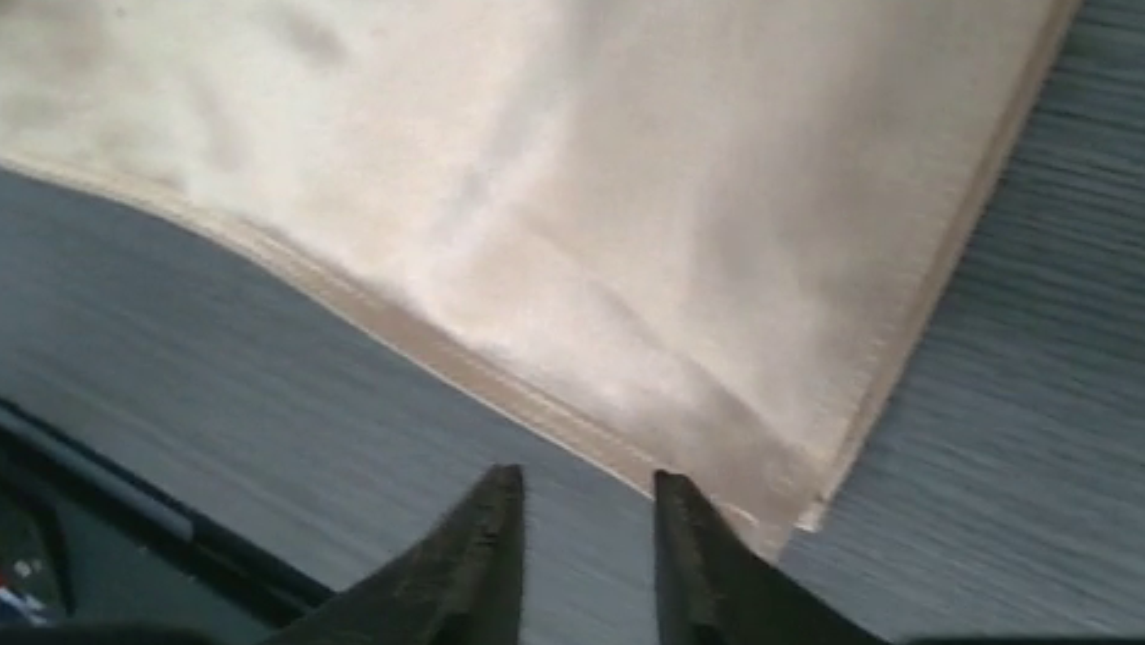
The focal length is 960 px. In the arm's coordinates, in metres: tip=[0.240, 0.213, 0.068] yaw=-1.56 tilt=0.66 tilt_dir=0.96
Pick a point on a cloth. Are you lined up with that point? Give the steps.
Cloth: at (621, 98)
Where the gripper would land if lowered vertically: (738, 350)
Error right in the image: about -0.027 m
Error up in the image: about 0.046 m
Image right, in the arm's axes = (cos(yaw), sin(yaw)) = (cos(-1.56), sin(-1.56)) = (0.011, -1.000)
Image up, in the arm's axes = (-sin(yaw), cos(yaw)) = (1.000, 0.011)
Move = error right * image right + error up * image up = -0.027 * (0.011, -1.000) + 0.046 * (1.000, 0.011) = (0.046, 0.028) m
Target = tip + move = (0.240, 0.213) + (0.046, 0.028) = (0.286, 0.241) m
Length of the move = sqrt(0.046^2 + 0.028^2) = 0.054 m
Lined up (within 0.02 m)? 0.054 >= 0.02, so no
